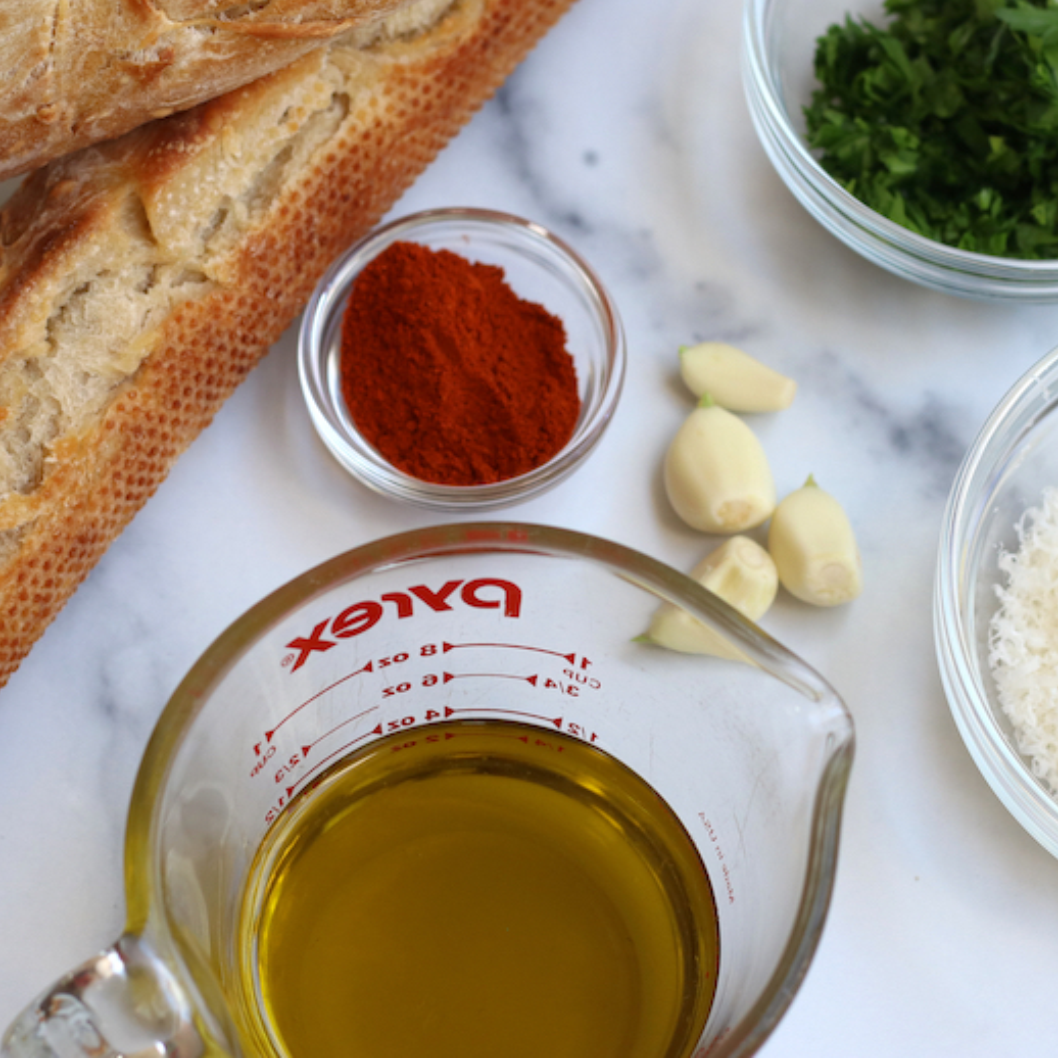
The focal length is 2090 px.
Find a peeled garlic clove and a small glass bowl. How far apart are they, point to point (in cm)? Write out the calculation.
Peeled garlic clove: pixel (717, 472), depth ≈ 37.6 cm
Small glass bowl: pixel (534, 284), depth ≈ 39.6 cm
Offset across the image ≈ 4.8 cm
Depth offset = 39.6 - 37.6 = 2.0 cm
Total distance = sqrt(offset across the image^2 + depth offset^2) = sqrt(4.8^2 + 2.0^2) = 5.2 cm
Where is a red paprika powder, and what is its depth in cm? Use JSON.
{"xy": [454, 368], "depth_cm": 37.5}
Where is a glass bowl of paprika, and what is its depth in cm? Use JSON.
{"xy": [462, 360], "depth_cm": 37.5}
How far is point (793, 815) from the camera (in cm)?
30.9
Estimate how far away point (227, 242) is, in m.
0.368
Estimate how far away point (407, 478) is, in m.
0.374
